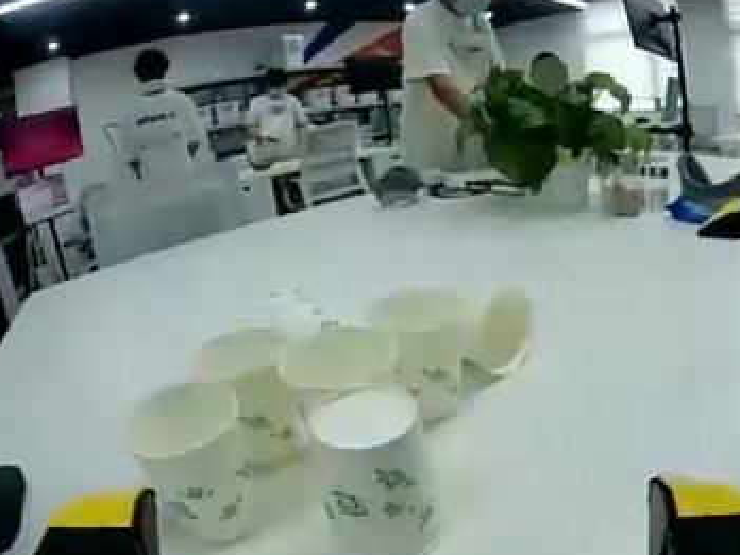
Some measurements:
From the lens, the white table at x=602, y=409 is about 30.2 centimeters away.
The camera is separated from the point at x=434, y=222 by 92.8 centimeters.
The distance from the camera to the point at x=494, y=456 is 28.4 centimeters.
The distance of the point at x=494, y=456 from the white table at x=602, y=409 is about 9.7 centimeters.
In this image, the depth of the point at x=583, y=24 is roughly 473.0 centimeters.
